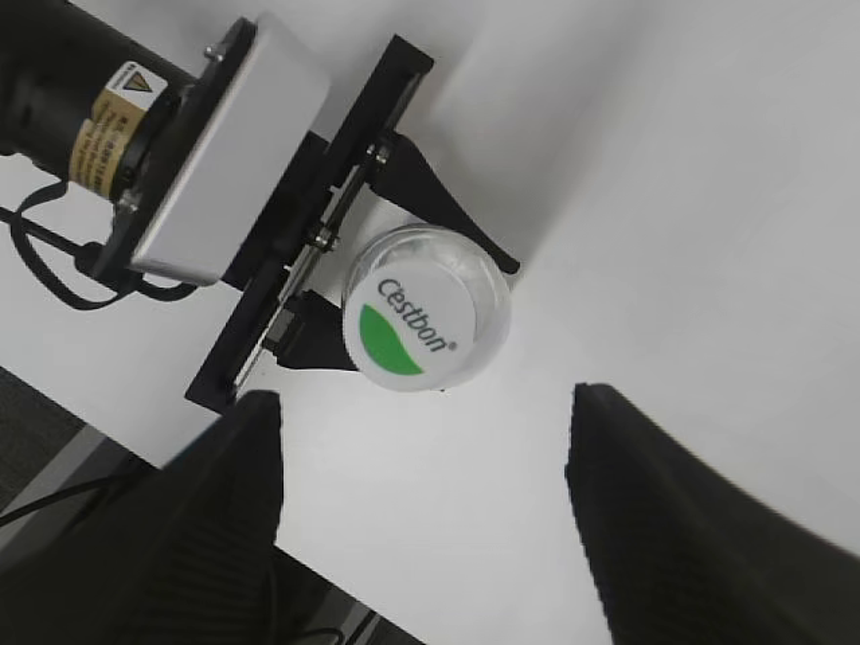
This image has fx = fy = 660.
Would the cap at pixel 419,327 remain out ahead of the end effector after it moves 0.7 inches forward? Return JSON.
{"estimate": true}
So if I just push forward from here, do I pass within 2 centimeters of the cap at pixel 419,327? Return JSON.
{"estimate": true}
